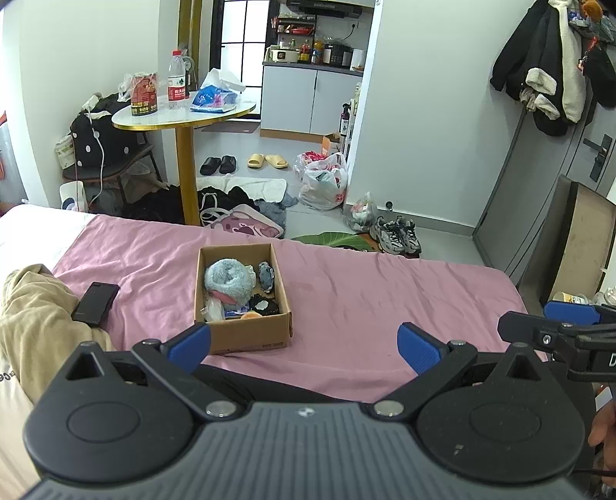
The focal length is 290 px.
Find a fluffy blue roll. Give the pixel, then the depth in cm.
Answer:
(229,277), 50.8 cm

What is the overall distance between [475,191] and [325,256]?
4.396 ft

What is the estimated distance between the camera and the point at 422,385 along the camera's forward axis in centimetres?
6.8

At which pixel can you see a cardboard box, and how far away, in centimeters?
[246, 335], 44.3 centimeters

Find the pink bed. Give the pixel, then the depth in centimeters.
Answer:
[366, 292], 62.5 centimeters

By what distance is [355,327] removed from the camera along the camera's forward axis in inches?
21.63

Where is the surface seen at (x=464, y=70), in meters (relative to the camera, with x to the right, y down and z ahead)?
(0.797, -0.932, 1.043)

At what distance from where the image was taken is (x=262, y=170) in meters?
2.020

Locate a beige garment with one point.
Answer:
[35, 327]

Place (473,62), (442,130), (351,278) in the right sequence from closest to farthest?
(351,278)
(473,62)
(442,130)

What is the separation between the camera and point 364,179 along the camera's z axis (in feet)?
5.091

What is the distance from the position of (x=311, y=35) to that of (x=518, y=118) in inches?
81.80

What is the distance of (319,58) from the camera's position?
2294 mm

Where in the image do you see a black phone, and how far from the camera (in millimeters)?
[95,304], 475 millimeters

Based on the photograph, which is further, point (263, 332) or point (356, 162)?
point (356, 162)

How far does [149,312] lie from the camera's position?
519mm

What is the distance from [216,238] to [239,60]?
278.4 centimetres

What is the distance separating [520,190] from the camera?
1.201 metres

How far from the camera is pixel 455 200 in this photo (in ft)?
5.126

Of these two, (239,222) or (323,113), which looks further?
(323,113)

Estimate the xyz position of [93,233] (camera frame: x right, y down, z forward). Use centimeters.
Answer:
(-61.1, -6.5, 66.0)

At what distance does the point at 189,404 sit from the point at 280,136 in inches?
110.47
